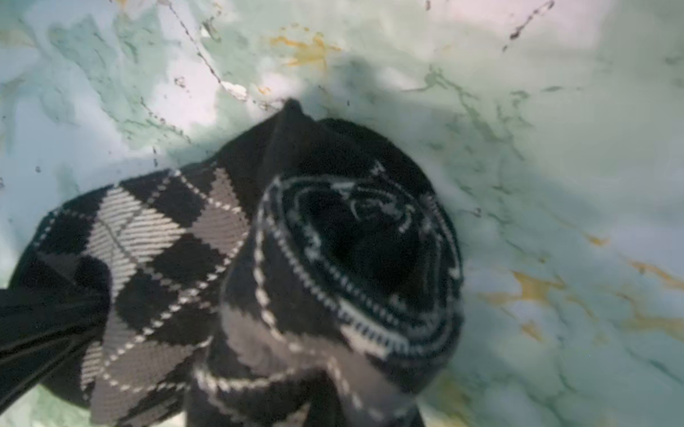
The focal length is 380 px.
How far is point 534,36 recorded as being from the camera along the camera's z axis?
0.09 metres

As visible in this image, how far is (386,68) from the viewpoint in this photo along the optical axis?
0.336 feet

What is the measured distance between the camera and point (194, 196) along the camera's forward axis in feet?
0.39

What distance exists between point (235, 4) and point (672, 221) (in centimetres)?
13.2

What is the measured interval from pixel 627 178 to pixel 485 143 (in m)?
0.03

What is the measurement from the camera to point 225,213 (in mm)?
113

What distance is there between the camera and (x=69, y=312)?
0.449 feet

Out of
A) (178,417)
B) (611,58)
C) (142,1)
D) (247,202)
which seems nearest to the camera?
(611,58)

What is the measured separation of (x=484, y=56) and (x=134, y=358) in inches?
5.21

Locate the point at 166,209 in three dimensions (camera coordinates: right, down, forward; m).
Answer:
(-0.055, -0.002, 0.123)

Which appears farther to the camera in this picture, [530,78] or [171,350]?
[171,350]

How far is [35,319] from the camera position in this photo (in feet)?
0.42

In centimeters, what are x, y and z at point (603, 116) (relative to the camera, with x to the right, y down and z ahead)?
(6.1, -2.2, 8.5)

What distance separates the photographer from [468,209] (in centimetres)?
10.1

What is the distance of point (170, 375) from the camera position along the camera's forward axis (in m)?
0.13

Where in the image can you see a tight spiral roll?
(367, 256)

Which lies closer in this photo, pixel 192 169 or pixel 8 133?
pixel 192 169
